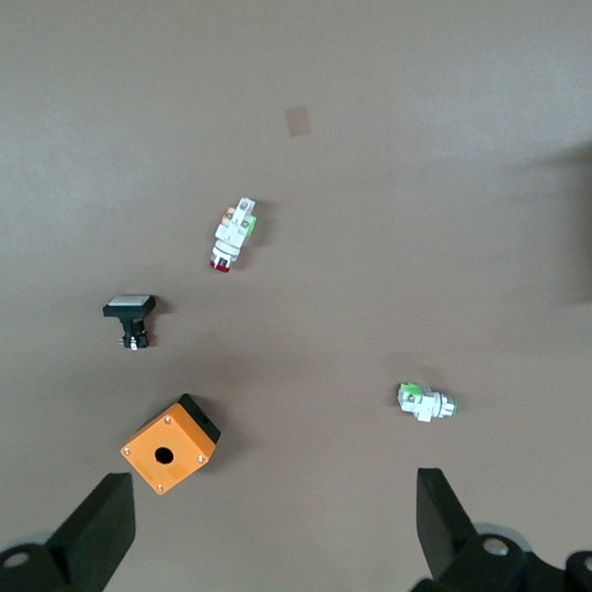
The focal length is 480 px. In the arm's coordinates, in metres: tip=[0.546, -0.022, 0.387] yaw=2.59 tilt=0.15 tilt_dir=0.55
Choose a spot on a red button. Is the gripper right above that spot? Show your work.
Red button: at (232, 237)
Going straight down, the gripper lands at: (322, 279)
Offset right in the image ~ -0.094 m
Offset up in the image ~ 0.051 m
Image right, in the arm's axes = (cos(yaw), sin(yaw)) = (cos(2.59), sin(2.59)) = (-0.852, 0.524)
Image up, in the arm's axes = (-sin(yaw), cos(yaw)) = (-0.524, -0.852)
Move = offset right * image right + offset up * image up = -0.094 * (-0.852, 0.524) + 0.051 * (-0.524, -0.852) = (0.053, -0.093) m
Target = tip + move = (0.546, -0.022) + (0.053, -0.093) = (0.599, -0.115) m
Distance to move = sqrt(0.053**2 + (-0.093)**2) = 0.107 m
Lined up (within 0.02 m)? 0.107 >= 0.02, so no
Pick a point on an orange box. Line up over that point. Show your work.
Orange box: at (169, 446)
Going straight down, the gripper lands at: (322, 279)
Offset right in the image ~ -0.171 m
Offset up in the image ~ -0.178 m
Image right, in the arm's axes = (cos(yaw), sin(yaw)) = (cos(2.59), sin(2.59)) = (-0.852, 0.524)
Image up, in the arm's axes = (-sin(yaw), cos(yaw)) = (-0.524, -0.852)
Move = offset right * image right + offset up * image up = -0.171 * (-0.852, 0.524) + (-0.178) * (-0.524, -0.852) = (0.239, 0.062) m
Target = tip + move = (0.546, -0.022) + (0.239, 0.062) = (0.785, 0.040) m
Distance to move = sqrt(0.239**2 + 0.062**2) = 0.247 m
Already lined up (within 0.02 m)? 0.247 >= 0.02, so no
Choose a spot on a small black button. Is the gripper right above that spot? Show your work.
Small black button: at (131, 316)
Going straight down, the gripper lands at: (322, 279)
Offset right in the image ~ -0.212 m
Offset up in the image ~ -0.035 m
Image right, in the arm's axes = (cos(yaw), sin(yaw)) = (cos(2.59), sin(2.59)) = (-0.852, 0.524)
Image up, in the arm's axes = (-sin(yaw), cos(yaw)) = (-0.524, -0.852)
Move = offset right * image right + offset up * image up = -0.212 * (-0.852, 0.524) + (-0.035) * (-0.524, -0.852) = (0.199, -0.081) m
Target = tip + move = (0.546, -0.022) + (0.199, -0.081) = (0.745, -0.103) m
Distance to move = sqrt(0.199**2 + (-0.081)**2) = 0.215 m
Lined up (within 0.02 m)? 0.215 >= 0.02, so no
